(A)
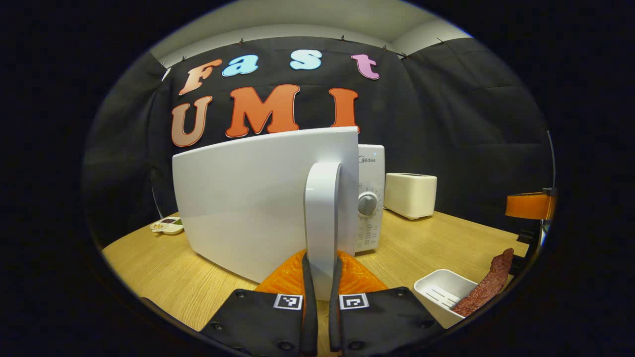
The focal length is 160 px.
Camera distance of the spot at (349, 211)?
From the lens, the spot at (349, 211) is about 13.3 centimetres away.

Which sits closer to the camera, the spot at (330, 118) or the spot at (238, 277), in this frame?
From the camera's viewpoint, the closer of the spot at (330, 118) and the spot at (238, 277) is the spot at (238, 277).

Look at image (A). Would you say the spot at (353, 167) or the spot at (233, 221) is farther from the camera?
Depth comparison of the spot at (353, 167) and the spot at (233, 221): the farther is the spot at (233, 221).

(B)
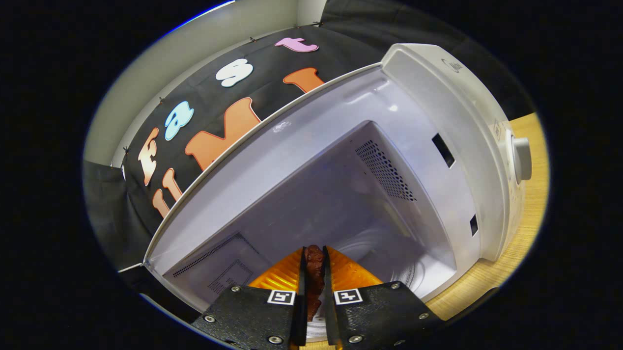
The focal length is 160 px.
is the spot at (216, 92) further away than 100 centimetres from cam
No.

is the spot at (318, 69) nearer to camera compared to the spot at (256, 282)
No.

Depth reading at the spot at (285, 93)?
Seen from the camera, the spot at (285, 93) lies at a depth of 48.6 centimetres.

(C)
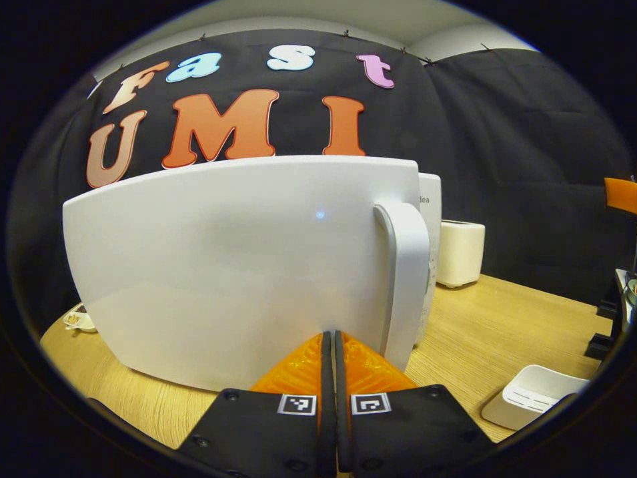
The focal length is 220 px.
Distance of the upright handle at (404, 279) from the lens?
The distance between the lens and the upright handle at (404, 279) is 11.4 centimetres.

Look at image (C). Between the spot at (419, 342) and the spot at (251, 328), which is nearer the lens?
Of the spot at (251, 328) and the spot at (419, 342), the shallower in depth is the spot at (251, 328).

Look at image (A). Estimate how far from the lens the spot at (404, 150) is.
By my estimate, the spot at (404, 150) is 73.3 centimetres from the camera.

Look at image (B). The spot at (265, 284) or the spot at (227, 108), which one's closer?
Comparing the spot at (227, 108) and the spot at (265, 284), the smaller distance from the camera belongs to the spot at (265, 284).

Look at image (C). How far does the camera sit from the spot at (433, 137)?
From the lens, the spot at (433, 137) is about 71.2 centimetres away.

